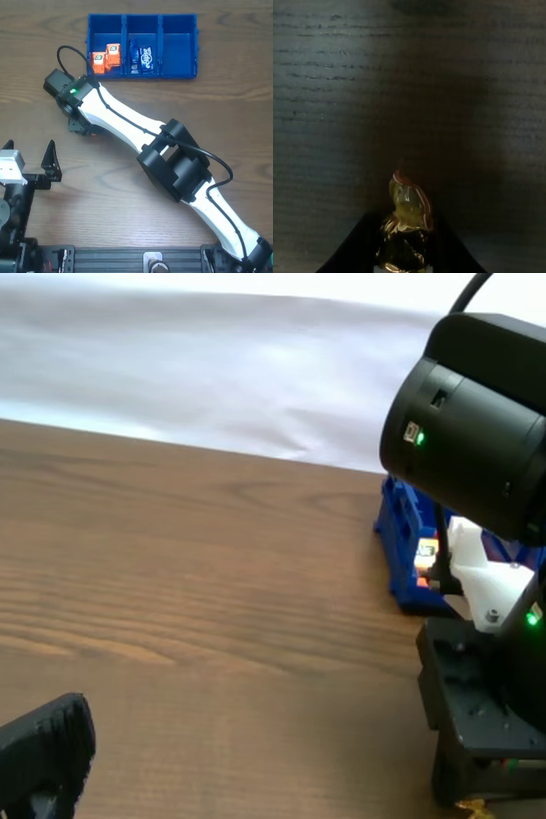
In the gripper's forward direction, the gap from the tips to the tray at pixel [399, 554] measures 29.1 cm.
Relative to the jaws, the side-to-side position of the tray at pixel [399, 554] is 4.6 cm right.
